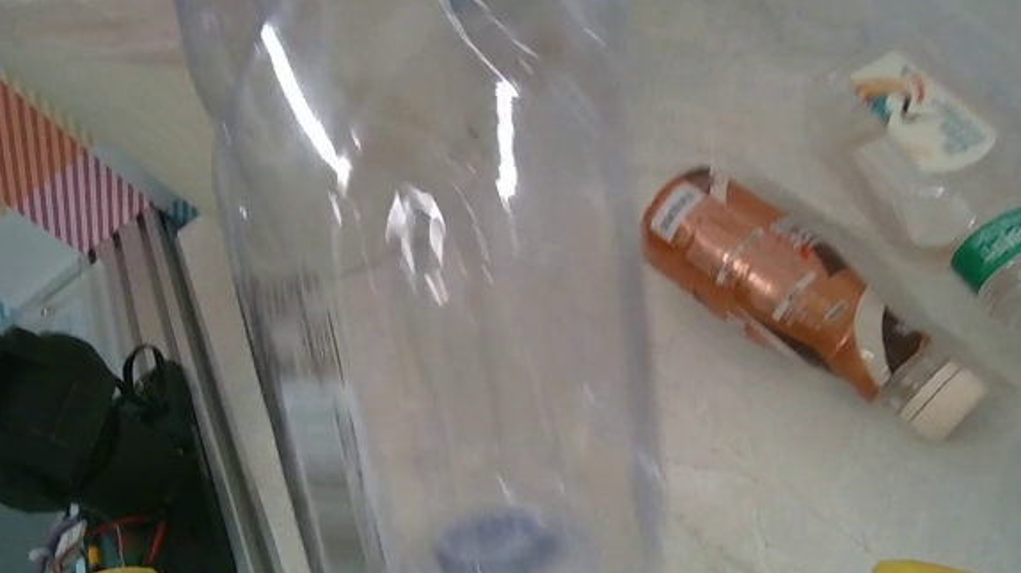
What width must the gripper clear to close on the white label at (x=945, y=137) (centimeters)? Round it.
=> Roughly 3cm.
